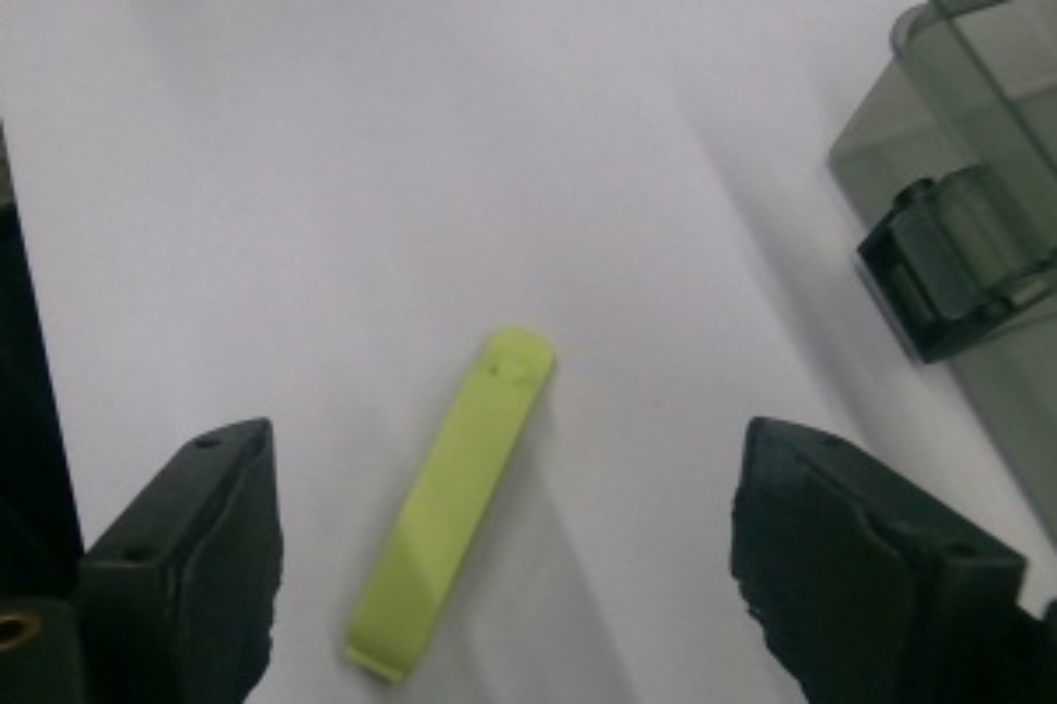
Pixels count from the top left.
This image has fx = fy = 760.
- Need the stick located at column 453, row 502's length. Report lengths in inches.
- About 2.7 in
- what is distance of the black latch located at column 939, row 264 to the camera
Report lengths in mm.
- About 126 mm
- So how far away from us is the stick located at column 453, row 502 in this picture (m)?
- About 0.128 m
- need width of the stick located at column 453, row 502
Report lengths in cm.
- About 1.2 cm
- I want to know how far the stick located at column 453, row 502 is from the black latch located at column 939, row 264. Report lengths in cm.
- About 9.0 cm
